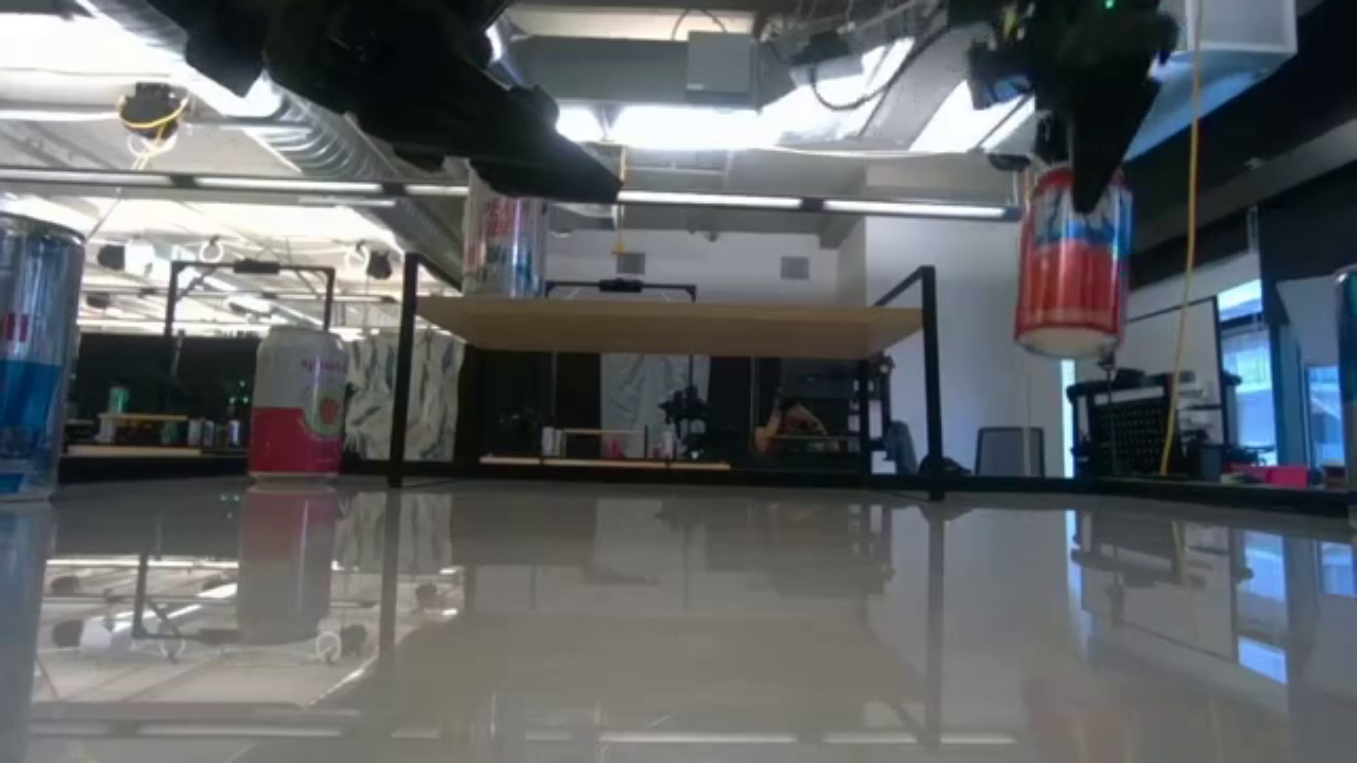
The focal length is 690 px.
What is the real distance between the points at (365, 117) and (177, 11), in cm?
18.2
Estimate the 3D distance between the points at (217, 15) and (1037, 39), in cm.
48.0
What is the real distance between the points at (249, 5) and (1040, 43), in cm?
46.5
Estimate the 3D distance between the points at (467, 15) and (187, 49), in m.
0.137
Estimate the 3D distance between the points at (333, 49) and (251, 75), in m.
0.136
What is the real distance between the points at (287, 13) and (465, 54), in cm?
6.3
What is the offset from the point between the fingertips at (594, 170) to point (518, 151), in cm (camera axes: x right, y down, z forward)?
-2.7, 0.2, -3.3
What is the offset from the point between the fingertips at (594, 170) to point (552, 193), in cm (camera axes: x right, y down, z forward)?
-2.7, -0.1, 4.3
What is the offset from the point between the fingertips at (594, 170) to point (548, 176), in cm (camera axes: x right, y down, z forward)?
-2.9, -0.9, 4.1
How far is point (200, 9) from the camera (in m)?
0.354
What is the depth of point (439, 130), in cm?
27.9
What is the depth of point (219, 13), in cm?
33.2
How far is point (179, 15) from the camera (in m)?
0.356
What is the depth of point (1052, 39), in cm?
45.7
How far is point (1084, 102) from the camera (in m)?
0.431
